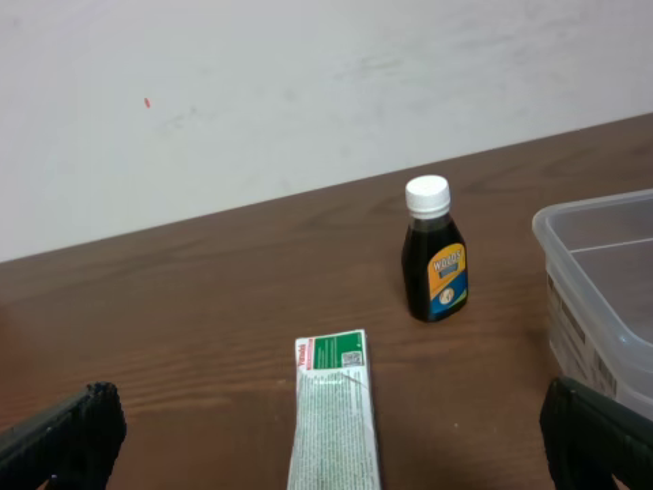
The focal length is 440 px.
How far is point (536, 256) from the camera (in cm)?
39.0
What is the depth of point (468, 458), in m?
0.250
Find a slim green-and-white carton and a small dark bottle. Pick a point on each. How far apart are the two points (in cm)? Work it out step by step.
Slim green-and-white carton: pixel (335, 407), depth ≈ 26.3 cm
Small dark bottle: pixel (436, 259), depth ≈ 31.9 cm
Difference across the image ≈ 11.4 cm
Depth difference = 31.9 - 26.3 = 5.6 cm
Distance = sqrt(difference across the image^2 + depth difference^2) = sqrt(11.4^2 + 5.6^2) = 12.7 cm
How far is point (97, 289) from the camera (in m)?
0.520
